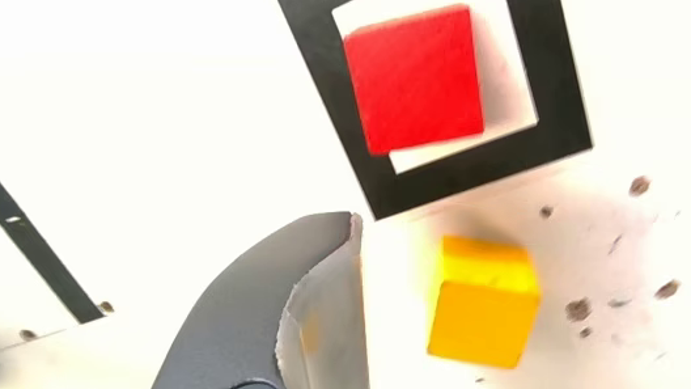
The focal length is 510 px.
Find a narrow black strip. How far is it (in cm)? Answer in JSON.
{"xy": [20, 231], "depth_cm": 27.0}
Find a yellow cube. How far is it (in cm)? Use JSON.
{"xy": [480, 300], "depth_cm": 20.3}
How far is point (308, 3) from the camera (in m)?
0.196
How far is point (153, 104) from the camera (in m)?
0.225
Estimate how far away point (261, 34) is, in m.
0.204
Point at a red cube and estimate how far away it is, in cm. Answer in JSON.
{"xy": [415, 79], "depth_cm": 16.6}
